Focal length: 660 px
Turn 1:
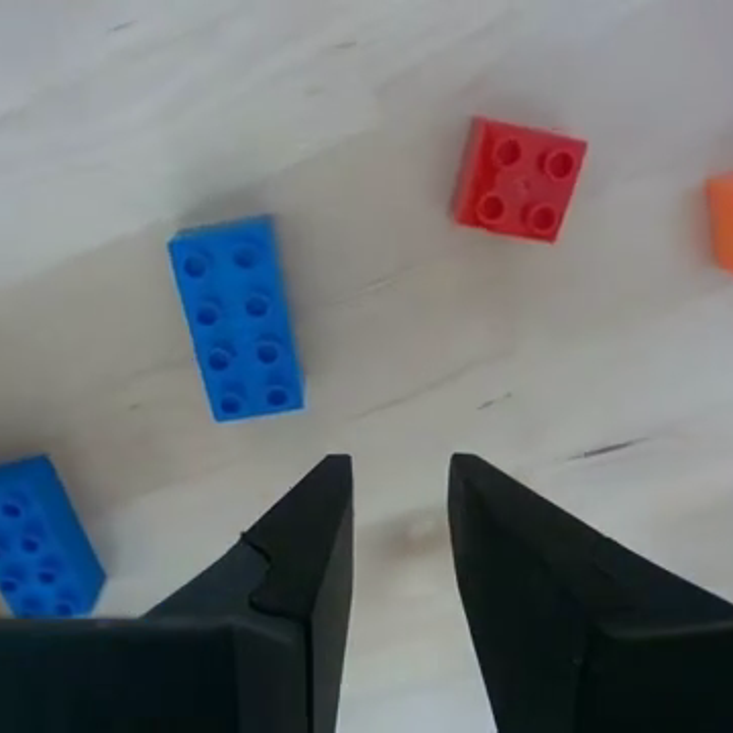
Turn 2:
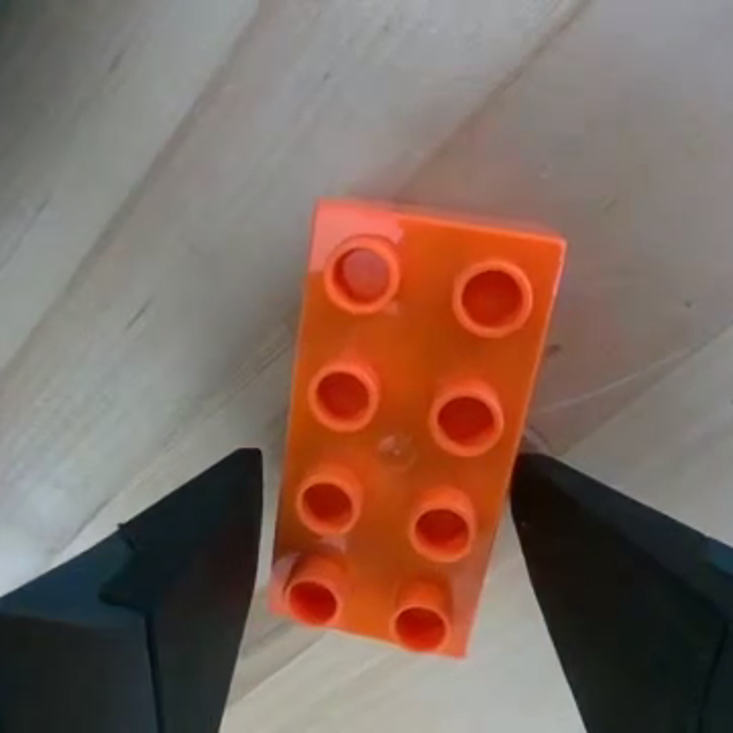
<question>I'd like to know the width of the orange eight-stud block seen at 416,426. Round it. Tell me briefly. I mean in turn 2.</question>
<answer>0.03 metres, roughly.</answer>
